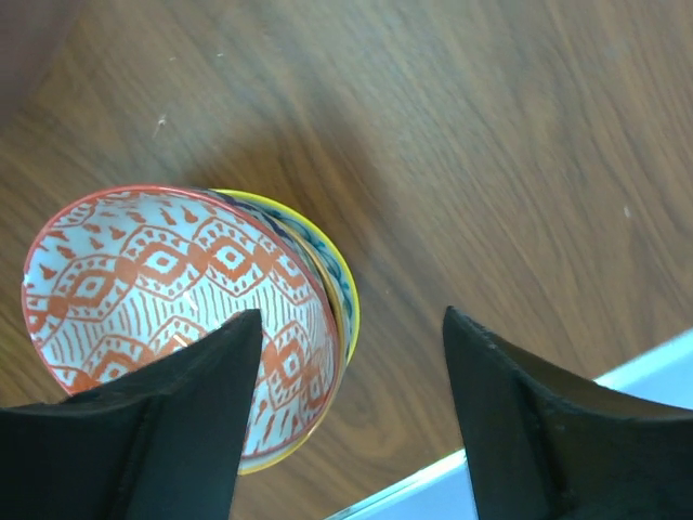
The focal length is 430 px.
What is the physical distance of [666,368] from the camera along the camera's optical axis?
30.0cm

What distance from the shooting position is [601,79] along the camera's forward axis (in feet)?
0.70

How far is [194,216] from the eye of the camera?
0.17m

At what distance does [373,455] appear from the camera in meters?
0.30

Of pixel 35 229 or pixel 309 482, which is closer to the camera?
pixel 35 229

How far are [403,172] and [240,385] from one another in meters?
0.15

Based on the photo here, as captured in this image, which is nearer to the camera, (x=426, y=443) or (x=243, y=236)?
(x=243, y=236)

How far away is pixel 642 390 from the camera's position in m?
0.31

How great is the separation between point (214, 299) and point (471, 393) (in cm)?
13.2

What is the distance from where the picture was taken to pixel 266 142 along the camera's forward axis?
217 millimetres

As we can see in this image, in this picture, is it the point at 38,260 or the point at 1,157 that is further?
the point at 1,157

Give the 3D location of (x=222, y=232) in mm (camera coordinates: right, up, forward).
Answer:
(-56, 15, 181)

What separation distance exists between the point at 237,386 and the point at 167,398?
44 millimetres

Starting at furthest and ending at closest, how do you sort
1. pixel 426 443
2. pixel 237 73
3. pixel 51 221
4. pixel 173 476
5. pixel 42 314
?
1. pixel 426 443
2. pixel 237 73
3. pixel 42 314
4. pixel 51 221
5. pixel 173 476

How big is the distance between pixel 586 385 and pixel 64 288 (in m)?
0.18

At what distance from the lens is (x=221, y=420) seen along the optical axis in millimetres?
104

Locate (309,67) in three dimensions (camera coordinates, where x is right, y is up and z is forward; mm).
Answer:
(-22, 96, 205)

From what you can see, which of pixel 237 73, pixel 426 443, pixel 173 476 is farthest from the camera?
pixel 426 443

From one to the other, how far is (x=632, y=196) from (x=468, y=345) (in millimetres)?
186

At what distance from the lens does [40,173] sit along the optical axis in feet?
0.71

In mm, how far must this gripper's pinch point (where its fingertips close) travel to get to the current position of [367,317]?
110

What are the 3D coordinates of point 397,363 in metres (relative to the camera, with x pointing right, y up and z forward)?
(0.027, -0.062, 0.271)

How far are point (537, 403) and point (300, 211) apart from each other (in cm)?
17.9

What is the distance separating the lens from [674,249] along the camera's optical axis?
25.1 centimetres

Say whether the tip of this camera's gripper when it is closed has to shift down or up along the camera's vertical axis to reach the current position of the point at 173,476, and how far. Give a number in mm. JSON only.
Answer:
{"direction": "down", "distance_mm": 21}

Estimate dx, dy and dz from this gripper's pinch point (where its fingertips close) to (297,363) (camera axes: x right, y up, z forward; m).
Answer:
(-0.024, -0.025, 0.040)

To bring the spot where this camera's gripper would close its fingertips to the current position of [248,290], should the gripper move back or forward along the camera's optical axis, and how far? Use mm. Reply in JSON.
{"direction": "forward", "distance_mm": 47}
